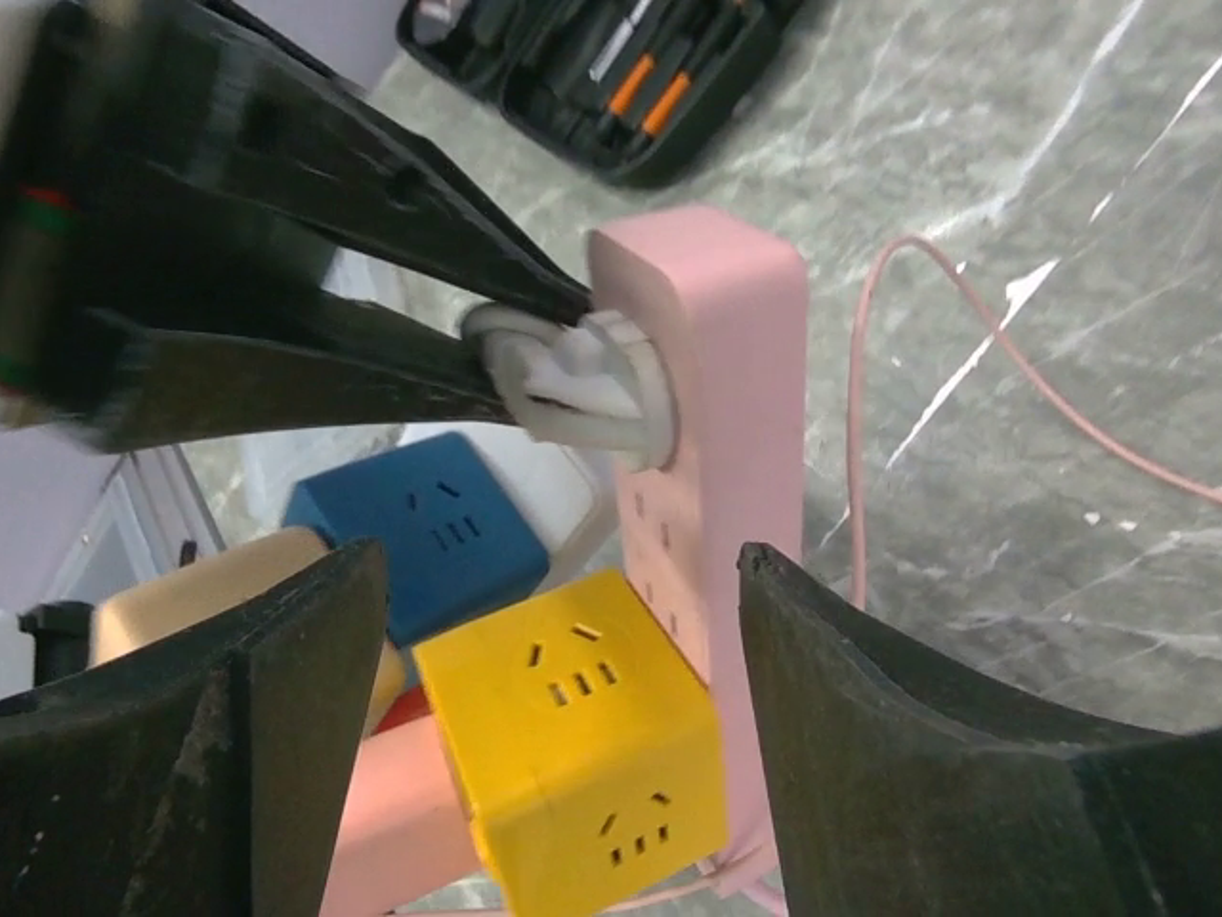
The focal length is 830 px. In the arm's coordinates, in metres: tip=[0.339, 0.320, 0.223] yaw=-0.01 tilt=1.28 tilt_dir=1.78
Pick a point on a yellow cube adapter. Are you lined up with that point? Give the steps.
Yellow cube adapter: pixel (573, 711)
Going straight down, the gripper lands at: (682, 592)
Error right in the picture ≈ -0.030 m
Error up in the picture ≈ -0.024 m
Picture right, in the arm's axes = (cos(yaw), sin(yaw)) = (cos(-0.01), sin(-0.01)) = (1.000, -0.010)
Picture up, in the arm's axes = (-sin(yaw), cos(yaw)) = (0.010, 1.000)
Move = error right · picture right + error up · picture up = -0.030 · (1.000, -0.010) + (-0.024) · (0.010, 1.000) = (-0.030, -0.024) m
Target = tip + move = (0.339, 0.320) + (-0.030, -0.024) = (0.309, 0.296) m
Distance to move = √((-0.030)² + (-0.024)²) = 0.038 m
Lined up (within 0.02 m)? 0.038 ≥ 0.02, so no
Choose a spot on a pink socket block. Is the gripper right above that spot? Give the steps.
Pink socket block: pixel (697, 276)
Going straight down, the gripper lands at: (682, 592)
Error right in the picture ≈ 0.034 m
Error up in the picture ≈ 0.043 m
Picture right, in the arm's axes = (cos(yaw), sin(yaw)) = (cos(-0.01), sin(-0.01)) = (1.000, -0.010)
Picture up, in the arm's axes = (-sin(yaw), cos(yaw)) = (0.010, 1.000)
Move = error right · picture right + error up · picture up = 0.034 · (1.000, -0.010) + 0.043 · (0.010, 1.000) = (0.034, 0.043) m
Target = tip + move = (0.339, 0.320) + (0.034, 0.043) = (0.373, 0.363) m
Distance to move = √(0.034² + 0.043²) = 0.055 m
Lined up (within 0.02 m)? 0.055 ≥ 0.02, so no
